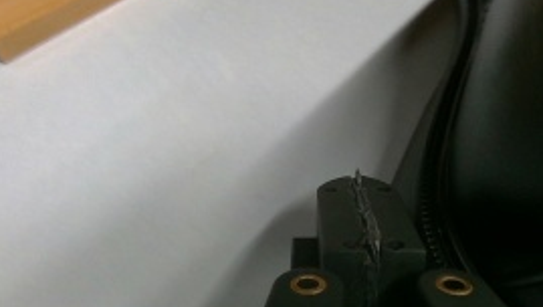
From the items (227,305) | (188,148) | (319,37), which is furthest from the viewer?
(319,37)

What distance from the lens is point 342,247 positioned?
7.8cm

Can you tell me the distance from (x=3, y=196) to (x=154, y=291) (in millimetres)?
51

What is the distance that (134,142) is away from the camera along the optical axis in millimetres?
141

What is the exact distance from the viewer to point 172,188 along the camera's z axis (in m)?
0.13

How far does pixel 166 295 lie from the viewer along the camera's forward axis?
11.7cm

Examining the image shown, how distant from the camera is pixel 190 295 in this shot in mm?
118

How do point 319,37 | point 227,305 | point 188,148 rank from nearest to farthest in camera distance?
point 227,305 → point 188,148 → point 319,37

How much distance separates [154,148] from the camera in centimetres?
14.1

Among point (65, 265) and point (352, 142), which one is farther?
point (352, 142)

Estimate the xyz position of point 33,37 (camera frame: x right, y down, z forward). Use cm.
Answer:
(-7.7, -3.8, 15.4)

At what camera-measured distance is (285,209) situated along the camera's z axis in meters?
0.13

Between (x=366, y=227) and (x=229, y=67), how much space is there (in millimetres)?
95

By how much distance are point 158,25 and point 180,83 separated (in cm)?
2.8

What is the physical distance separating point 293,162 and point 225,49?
0.171 ft

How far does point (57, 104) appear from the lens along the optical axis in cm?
14.6

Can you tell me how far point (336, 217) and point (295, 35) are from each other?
10.2 centimetres

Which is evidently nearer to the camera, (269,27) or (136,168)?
(136,168)

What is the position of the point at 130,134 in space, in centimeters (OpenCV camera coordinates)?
(-4.4, -0.6, 14.3)

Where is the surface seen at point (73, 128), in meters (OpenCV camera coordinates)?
(-0.060, -0.007, 0.142)

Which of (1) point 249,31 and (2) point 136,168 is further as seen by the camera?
(1) point 249,31

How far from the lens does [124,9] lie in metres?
0.17

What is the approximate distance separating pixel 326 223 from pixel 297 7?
0.390 ft
